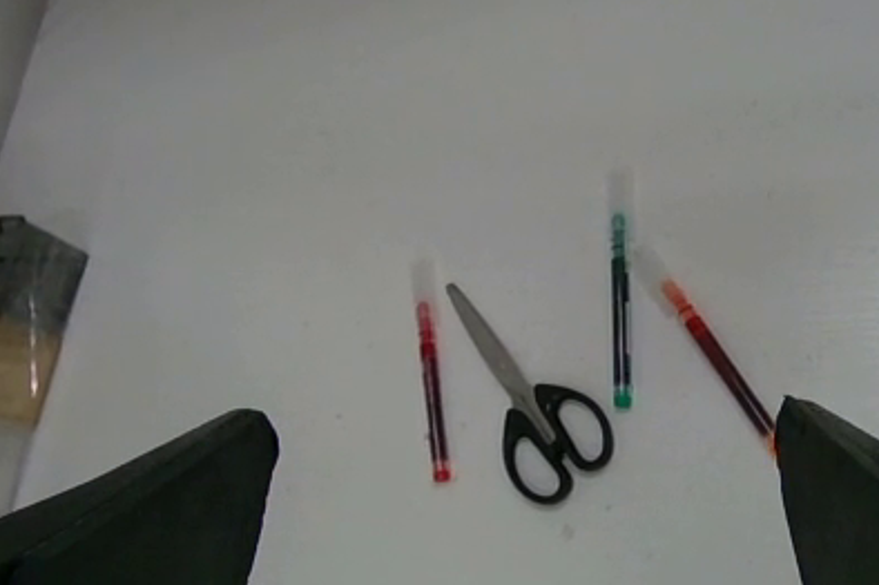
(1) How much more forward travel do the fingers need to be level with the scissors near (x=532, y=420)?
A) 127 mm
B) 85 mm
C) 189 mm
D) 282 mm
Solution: C) 189 mm
